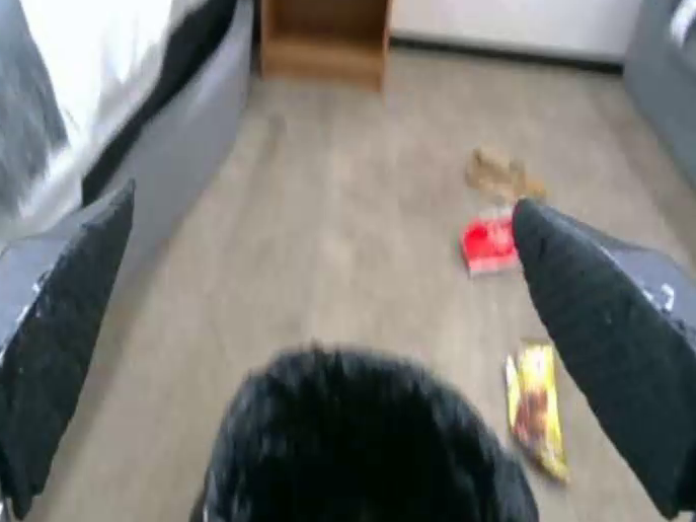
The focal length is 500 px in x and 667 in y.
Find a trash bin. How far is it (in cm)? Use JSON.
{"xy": [361, 447], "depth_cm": 50.8}
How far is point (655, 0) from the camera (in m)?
1.501
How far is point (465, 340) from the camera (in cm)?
88.1
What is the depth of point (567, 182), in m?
1.257
